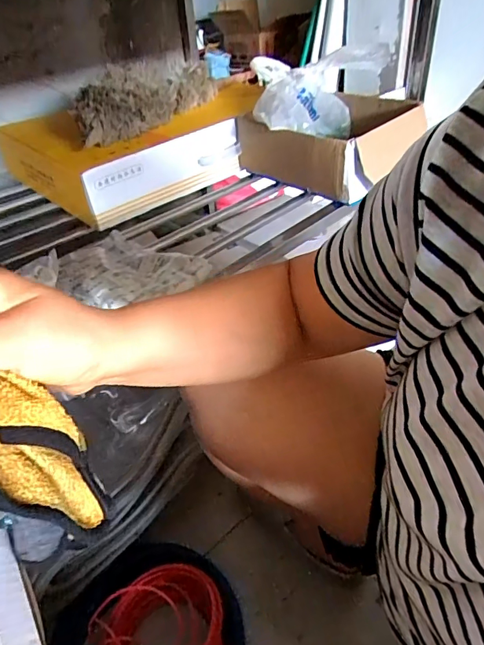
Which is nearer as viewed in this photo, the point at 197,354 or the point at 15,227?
the point at 197,354

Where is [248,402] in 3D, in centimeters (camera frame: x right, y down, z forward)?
(0.6, 7.8, 43.8)

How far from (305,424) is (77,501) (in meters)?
0.231

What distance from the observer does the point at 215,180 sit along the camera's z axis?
0.951 meters

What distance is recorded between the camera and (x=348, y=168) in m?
0.762

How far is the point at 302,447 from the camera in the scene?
44.7 centimetres

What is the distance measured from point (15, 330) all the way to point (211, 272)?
46.5 cm

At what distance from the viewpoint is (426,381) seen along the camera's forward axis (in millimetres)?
271

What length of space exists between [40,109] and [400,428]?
118.1 centimetres

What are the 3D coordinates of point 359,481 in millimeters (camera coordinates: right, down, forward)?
(119, 162, 458)

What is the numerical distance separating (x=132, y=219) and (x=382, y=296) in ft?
2.116

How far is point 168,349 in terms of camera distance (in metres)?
0.294

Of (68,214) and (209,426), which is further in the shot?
(68,214)

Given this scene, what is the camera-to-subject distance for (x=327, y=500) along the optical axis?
1.504 ft

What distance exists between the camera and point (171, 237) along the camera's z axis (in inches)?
31.71

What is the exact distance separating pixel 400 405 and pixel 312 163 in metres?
0.639

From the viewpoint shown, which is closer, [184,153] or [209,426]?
[209,426]

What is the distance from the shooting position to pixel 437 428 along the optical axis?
25.7cm

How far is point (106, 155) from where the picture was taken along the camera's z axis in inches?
32.30

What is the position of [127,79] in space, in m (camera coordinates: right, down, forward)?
(-0.221, -0.467, 0.865)

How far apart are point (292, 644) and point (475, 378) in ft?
1.936

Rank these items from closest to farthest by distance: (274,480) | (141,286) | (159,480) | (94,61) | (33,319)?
(33,319) → (274,480) → (141,286) → (159,480) → (94,61)

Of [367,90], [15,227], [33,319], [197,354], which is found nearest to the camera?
[33,319]
